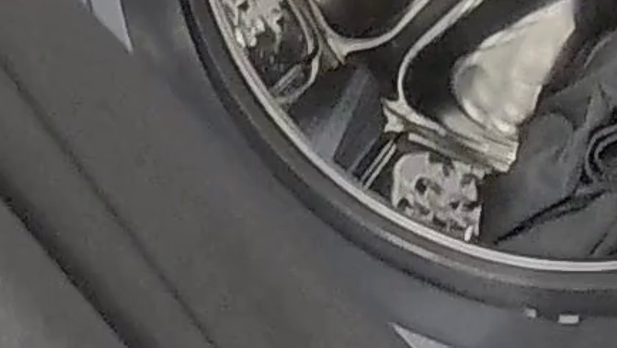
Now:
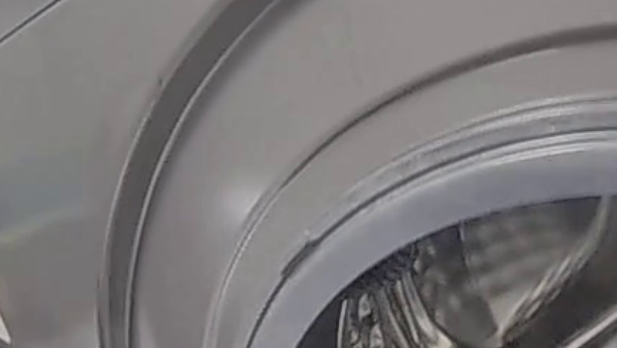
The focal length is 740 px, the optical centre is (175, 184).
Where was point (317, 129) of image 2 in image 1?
out of view
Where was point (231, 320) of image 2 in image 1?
out of view
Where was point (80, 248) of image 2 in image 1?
out of view
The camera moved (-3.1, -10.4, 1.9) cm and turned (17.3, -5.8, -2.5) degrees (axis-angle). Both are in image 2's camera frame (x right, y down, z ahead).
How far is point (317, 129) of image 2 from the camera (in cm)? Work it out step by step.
Match in image 1: out of view, so can't triangulate
Estimated depth ≈ 23.1 cm
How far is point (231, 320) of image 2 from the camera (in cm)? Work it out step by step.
Match in image 1: out of view, so can't triangulate
Estimated depth ≈ 28.2 cm
